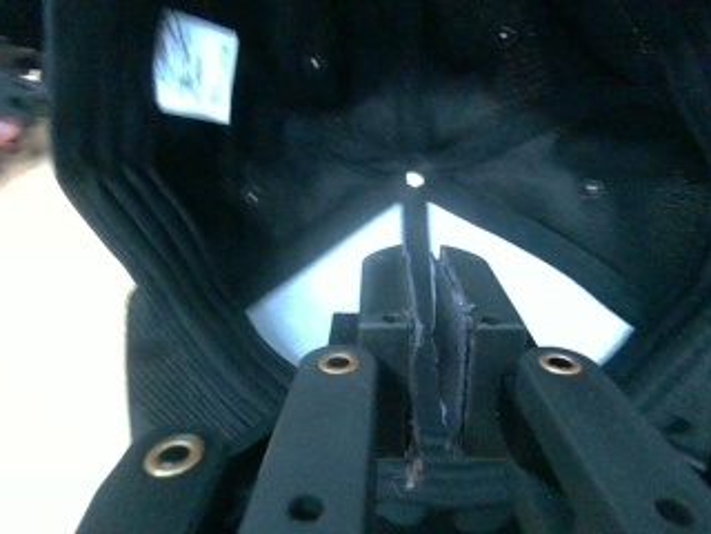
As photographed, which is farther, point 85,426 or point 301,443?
point 85,426

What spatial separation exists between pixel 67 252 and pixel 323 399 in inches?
12.45

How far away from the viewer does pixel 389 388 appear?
0.270 feet

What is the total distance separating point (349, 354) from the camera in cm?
7.7

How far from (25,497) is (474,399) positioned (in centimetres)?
23.9

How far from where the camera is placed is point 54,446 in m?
0.239

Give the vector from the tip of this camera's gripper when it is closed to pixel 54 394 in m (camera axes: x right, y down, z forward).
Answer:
(-0.170, 0.061, 0.145)

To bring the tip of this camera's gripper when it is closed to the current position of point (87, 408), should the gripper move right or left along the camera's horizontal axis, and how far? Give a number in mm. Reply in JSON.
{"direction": "left", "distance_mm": 149}

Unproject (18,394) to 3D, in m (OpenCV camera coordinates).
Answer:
(-0.178, 0.068, 0.260)

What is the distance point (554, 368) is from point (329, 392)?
3.4 centimetres

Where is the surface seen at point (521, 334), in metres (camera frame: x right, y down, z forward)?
(0.027, 0.011, 0.078)

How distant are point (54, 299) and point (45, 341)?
0.030 meters

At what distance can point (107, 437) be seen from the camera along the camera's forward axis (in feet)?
0.779

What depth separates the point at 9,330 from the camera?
11.34 inches

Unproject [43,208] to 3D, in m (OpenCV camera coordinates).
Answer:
(-0.225, -0.043, 0.354)

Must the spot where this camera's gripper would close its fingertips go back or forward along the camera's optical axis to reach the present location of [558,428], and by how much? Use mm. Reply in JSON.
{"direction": "back", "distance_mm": 52}

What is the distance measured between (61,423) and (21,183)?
0.729 ft

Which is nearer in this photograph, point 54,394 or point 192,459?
point 192,459

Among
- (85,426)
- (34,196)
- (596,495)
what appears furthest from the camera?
(34,196)

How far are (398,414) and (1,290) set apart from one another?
323 mm

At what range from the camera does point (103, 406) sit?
248mm

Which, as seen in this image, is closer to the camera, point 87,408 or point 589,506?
point 589,506

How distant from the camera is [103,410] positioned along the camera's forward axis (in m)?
0.247

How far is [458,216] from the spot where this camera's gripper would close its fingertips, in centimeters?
17.4

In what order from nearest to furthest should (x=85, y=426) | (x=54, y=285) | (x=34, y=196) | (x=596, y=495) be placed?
1. (x=596, y=495)
2. (x=85, y=426)
3. (x=54, y=285)
4. (x=34, y=196)

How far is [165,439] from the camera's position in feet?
0.207

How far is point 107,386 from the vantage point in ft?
0.836
